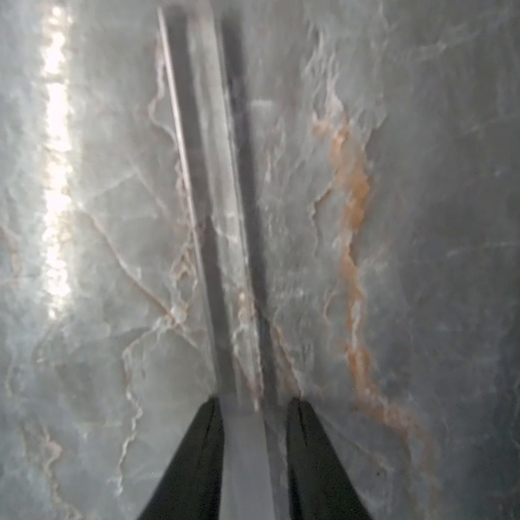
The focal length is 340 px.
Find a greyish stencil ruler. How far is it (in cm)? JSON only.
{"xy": [187, 26], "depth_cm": 7.2}
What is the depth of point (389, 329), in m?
0.091
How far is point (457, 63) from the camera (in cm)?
7.5
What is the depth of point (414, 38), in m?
0.073
